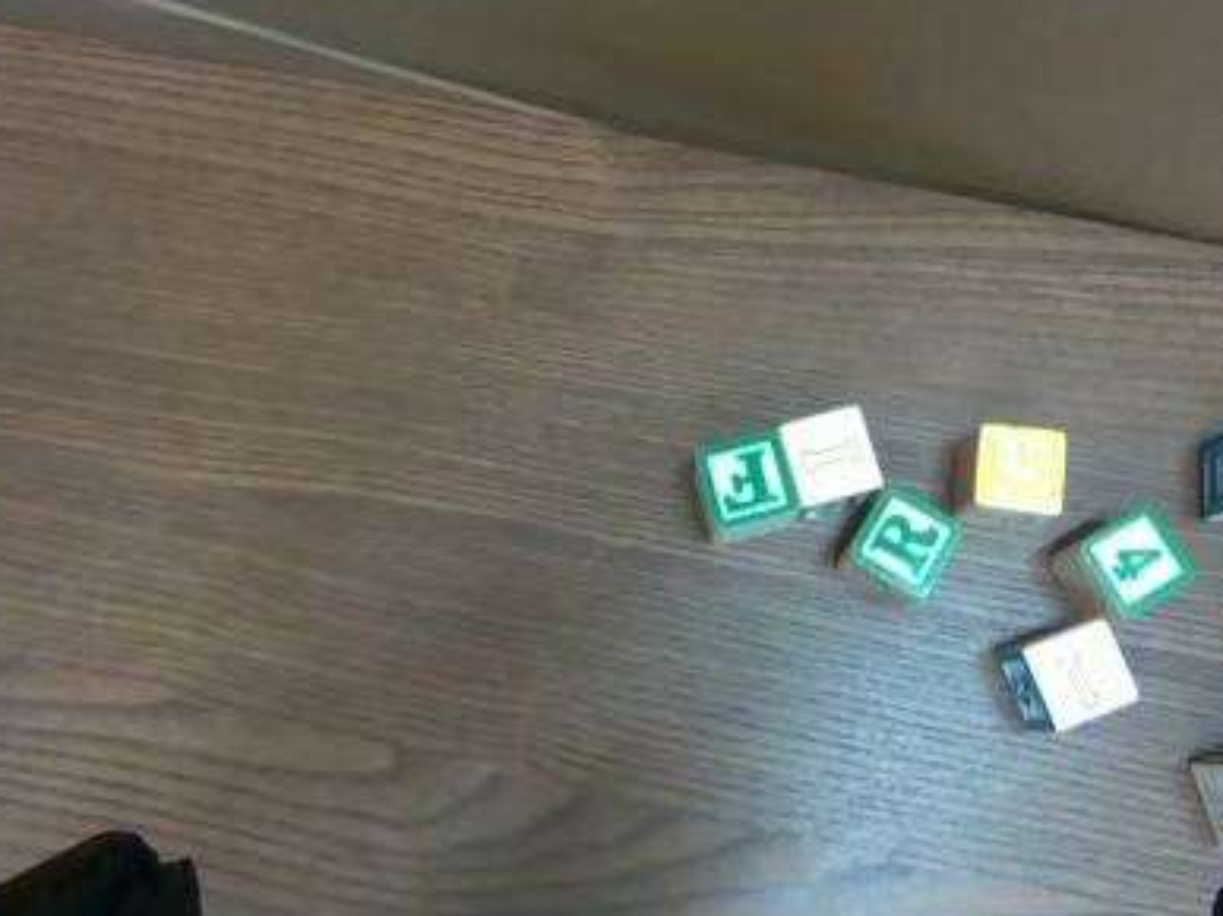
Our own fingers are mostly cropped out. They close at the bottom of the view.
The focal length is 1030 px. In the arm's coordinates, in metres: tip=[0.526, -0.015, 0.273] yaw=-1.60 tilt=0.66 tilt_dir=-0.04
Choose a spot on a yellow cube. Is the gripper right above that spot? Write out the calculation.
Yellow cube: pixel (1012, 462)
Going straight down, the gripper lands at: (654, 788)
Gap right in the image: about 0.124 m
Gap up in the image: about 0.112 m
Image right, in the arm's axes = (cos(yaw), sin(yaw)) = (cos(-1.60), sin(-1.60)) = (-0.029, -1.000)
Image up, in the arm's axes = (-sin(yaw), cos(yaw)) = (1.000, -0.029)
Move = gap right * image right + gap up * image up = 0.124 * (-0.029, -1.000) + 0.112 * (1.000, -0.029) = (0.108, -0.127) m
New position = tip + move = (0.526, -0.015) + (0.108, -0.127) = (0.634, -0.142) m
Length of the move = sqrt(0.108^2 + (-0.127)^2) = 0.167 m
Lined up (within 0.02 m)? 0.167 >= 0.02, so no
